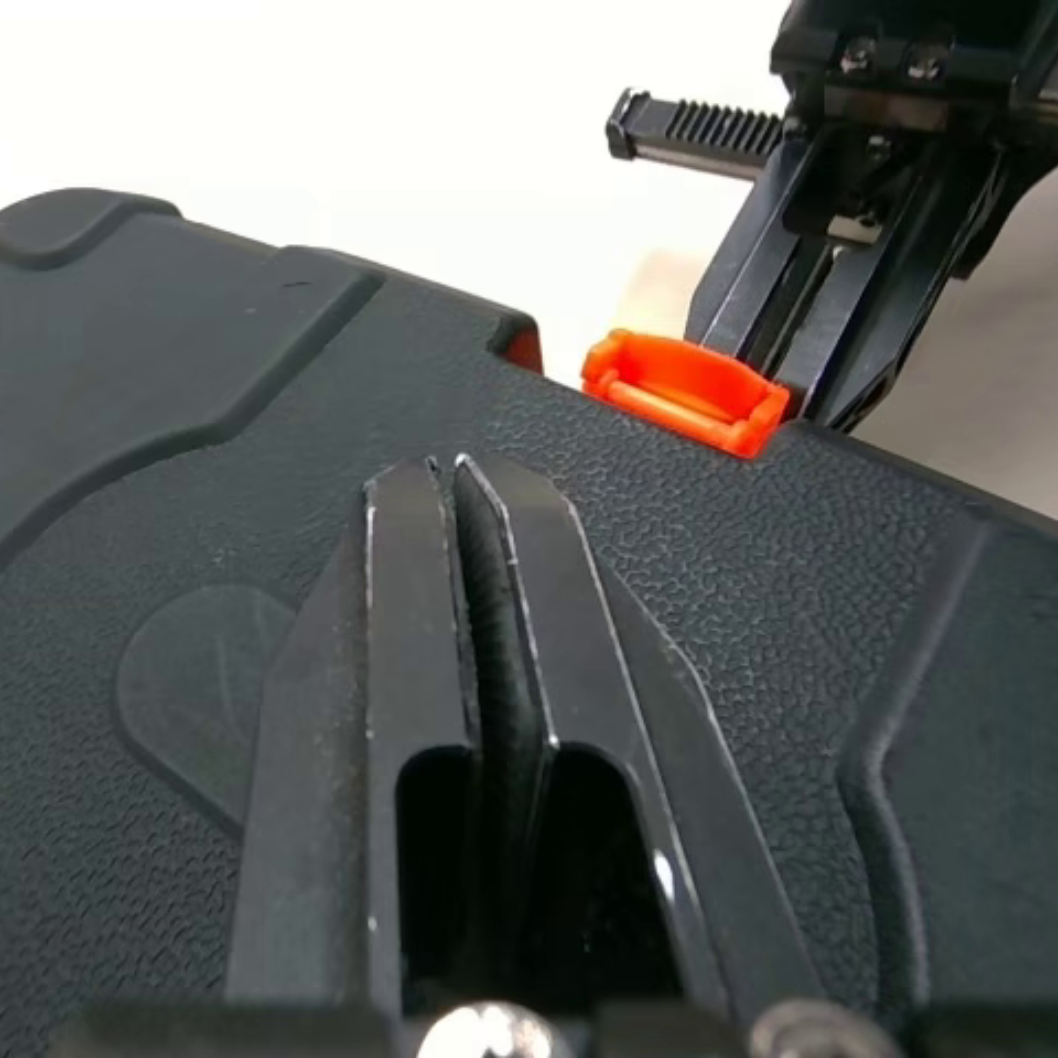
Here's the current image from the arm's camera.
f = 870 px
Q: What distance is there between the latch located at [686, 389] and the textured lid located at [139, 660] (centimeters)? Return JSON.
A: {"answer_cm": 8.6}
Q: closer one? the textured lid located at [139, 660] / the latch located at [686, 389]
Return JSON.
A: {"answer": "textured lid"}
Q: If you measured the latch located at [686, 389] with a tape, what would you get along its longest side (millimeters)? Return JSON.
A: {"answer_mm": 30}
